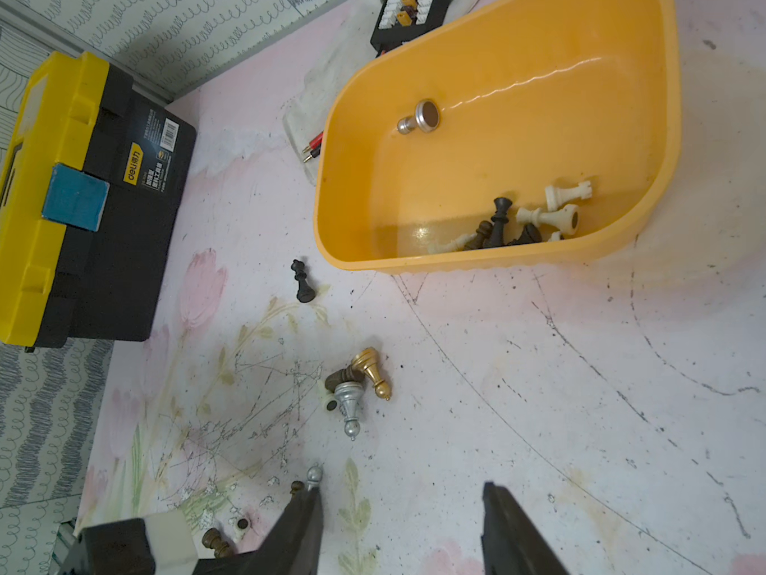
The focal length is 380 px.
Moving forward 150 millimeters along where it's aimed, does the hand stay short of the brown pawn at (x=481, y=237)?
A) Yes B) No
A
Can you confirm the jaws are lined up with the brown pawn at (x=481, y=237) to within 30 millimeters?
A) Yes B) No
B
